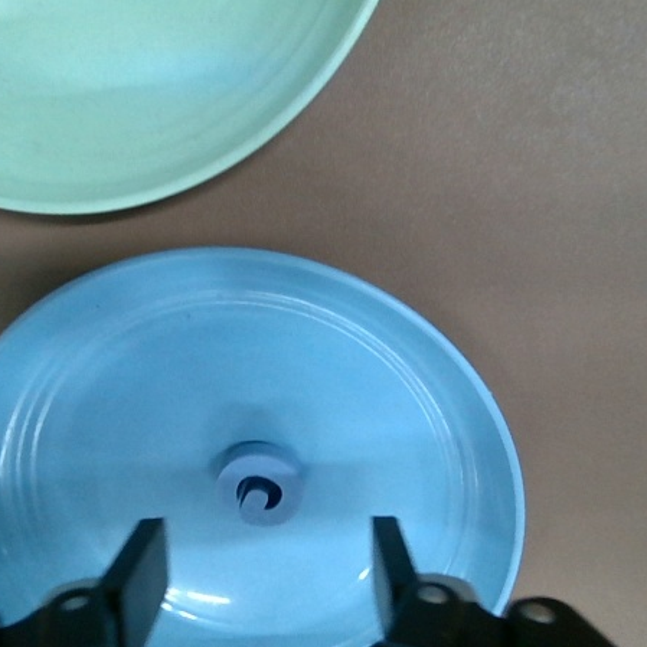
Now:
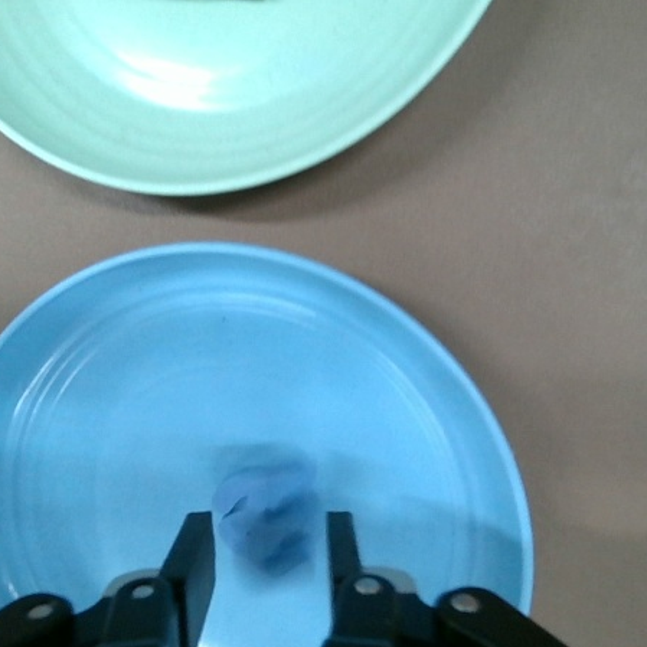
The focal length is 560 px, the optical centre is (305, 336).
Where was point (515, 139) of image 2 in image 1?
[442, 81]
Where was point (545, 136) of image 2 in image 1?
[471, 73]
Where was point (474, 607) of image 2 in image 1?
on the gripper
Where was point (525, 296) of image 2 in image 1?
[476, 236]
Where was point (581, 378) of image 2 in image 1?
[539, 302]
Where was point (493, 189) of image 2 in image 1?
[429, 136]
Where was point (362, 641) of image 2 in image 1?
on the gripper
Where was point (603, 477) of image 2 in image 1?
[571, 386]
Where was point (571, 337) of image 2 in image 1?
[525, 267]
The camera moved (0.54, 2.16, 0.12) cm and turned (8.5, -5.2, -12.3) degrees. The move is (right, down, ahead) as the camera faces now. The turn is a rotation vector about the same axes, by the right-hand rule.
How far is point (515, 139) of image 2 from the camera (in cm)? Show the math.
In image 1: (442, 81)
Lens distortion: small
With the camera's turn undone = (442, 81) rotated by (-8.5, 5.2, 12.3) degrees = (531, 208)
Shift in y = 208 - 139 = 69 px
Pixels from centre = 208 - 336 = -128 px
Depth = (focal length * move down - pixels from centre * move ahead) / shift = (560 * 2.16 - (-128) * 0.12) / 69 = (1209.6 - (-15.36)) / 69 = 1224.96 / 69 = 17.8 cm
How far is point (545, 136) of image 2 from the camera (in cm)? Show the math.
In image 1: (471, 73)
Lens distortion: small
With the camera's turn undone = (471, 73) rotated by (-8.5, 5.2, 12.3) degrees = (561, 206)
Shift in y = 206 - 136 = 70 px
Pixels from centre = 206 - 336 = -130 px
Depth = (focal length * move down - pixels from centre * move ahead) / shift = (560 * 2.16 - (-130) * 0.12) / 70 = (1209.6 - (-15.6)) / 70 = 1225.2 / 70 = 17.5 cm
